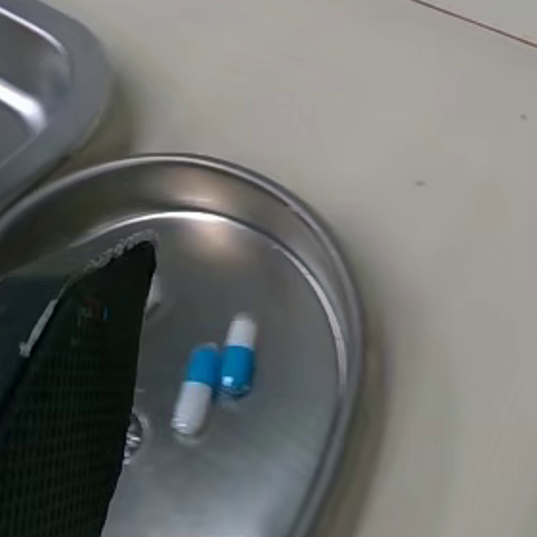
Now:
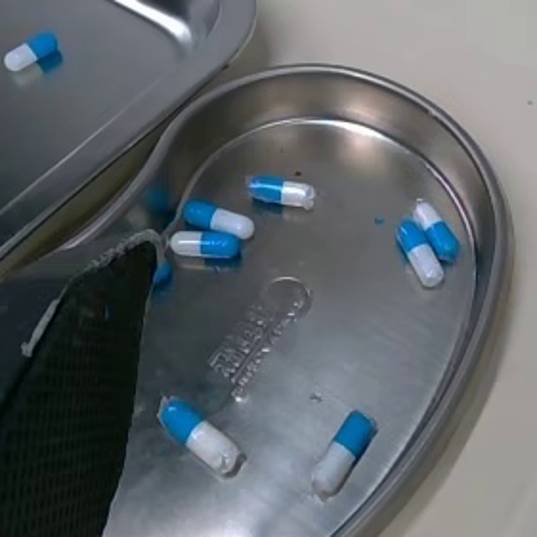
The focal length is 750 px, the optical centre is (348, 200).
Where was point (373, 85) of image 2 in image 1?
[233, 176]
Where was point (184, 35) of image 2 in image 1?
[34, 117]
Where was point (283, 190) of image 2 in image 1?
hidden
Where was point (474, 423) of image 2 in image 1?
out of view
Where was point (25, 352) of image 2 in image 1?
on the gripper
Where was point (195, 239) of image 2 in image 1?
hidden
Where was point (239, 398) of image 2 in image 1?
out of view
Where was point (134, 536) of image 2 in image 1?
out of view
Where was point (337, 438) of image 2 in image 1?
out of view
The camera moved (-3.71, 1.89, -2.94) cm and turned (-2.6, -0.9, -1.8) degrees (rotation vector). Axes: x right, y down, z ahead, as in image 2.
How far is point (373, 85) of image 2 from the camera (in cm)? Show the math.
Same point in image 1: (233, 176)
Lens distortion: small
With the camera's turn undone = (233, 176) rotated by (2.6, 0.9, 1.8) degrees = (246, 139)
Parallax in x = 246 − 373 = -127 px
Pixels from centre = 246 − 348 = -102 px
Depth = (focal length × move right − pixels from centre × move ahead) / parallax = (750 × (-3.71) − (-102) × (-2.94)) / (-127) = (-2782.5 − 299.88) / (-127) = -3082.38 / (-127) = 24.3 cm
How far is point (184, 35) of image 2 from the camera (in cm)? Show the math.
Same point in image 1: (34, 117)
Lens distortion: small
With the camera's turn undone = (34, 117) rotated by (2.6, 0.9, 1.8) degrees = (49, 73)
Parallax in x = 49 − 184 = -135 px
Pixels from centre = 49 − 348 = -299 px
Depth = (focal length × move right − pixels from centre × move ahead) / parallax = (750 × (-3.71) − (-299) × (-2.94)) / (-135) = (-2782.5 − 879.06) / (-135) = -3661.56 / (-135) = 27.1 cm
